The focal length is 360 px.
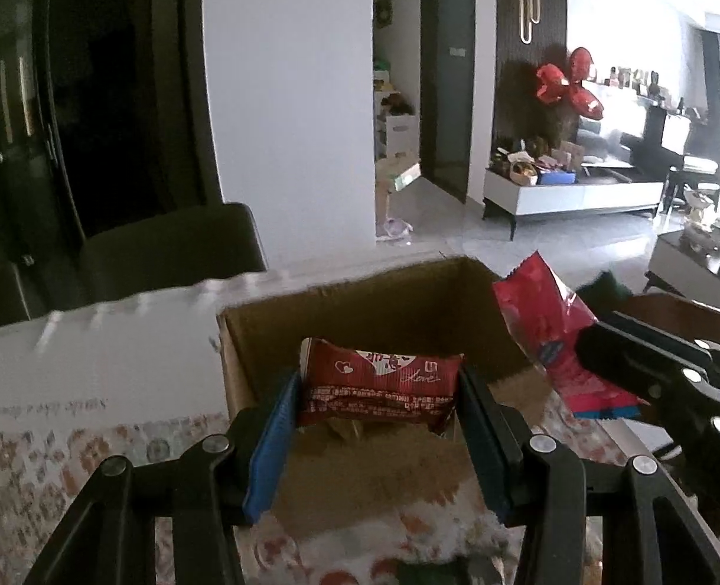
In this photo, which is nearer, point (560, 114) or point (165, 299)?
point (165, 299)

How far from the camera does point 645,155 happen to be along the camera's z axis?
2.536 meters

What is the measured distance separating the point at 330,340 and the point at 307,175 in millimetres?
1117

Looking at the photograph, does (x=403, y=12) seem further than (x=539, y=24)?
Yes

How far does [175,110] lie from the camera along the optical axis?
1139 mm

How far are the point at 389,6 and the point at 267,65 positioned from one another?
3238mm

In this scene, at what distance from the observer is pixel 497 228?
8.053ft

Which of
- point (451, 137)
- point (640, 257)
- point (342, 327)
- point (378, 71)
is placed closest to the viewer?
point (342, 327)

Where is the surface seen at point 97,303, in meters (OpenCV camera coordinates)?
(-0.499, 0.024, 0.560)

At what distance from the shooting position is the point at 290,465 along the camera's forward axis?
0.174 metres

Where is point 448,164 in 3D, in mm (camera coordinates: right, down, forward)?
(794, -1155, 3073)

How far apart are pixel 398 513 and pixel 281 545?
4.21 inches

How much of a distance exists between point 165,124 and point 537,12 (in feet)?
7.757

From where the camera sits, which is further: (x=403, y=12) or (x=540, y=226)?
(x=403, y=12)

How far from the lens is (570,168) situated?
218.2 cm

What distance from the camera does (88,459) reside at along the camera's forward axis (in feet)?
0.994

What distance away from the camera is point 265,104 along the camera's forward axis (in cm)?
112.2

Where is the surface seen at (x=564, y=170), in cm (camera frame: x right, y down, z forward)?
(139.6, -83.5, 210.9)

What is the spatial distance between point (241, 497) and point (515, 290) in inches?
4.63

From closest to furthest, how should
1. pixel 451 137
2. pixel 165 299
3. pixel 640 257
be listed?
1. pixel 165 299
2. pixel 640 257
3. pixel 451 137

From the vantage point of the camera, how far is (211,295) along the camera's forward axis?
57.0 cm

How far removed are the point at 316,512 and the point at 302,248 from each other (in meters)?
1.321

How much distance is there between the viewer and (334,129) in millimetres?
1249
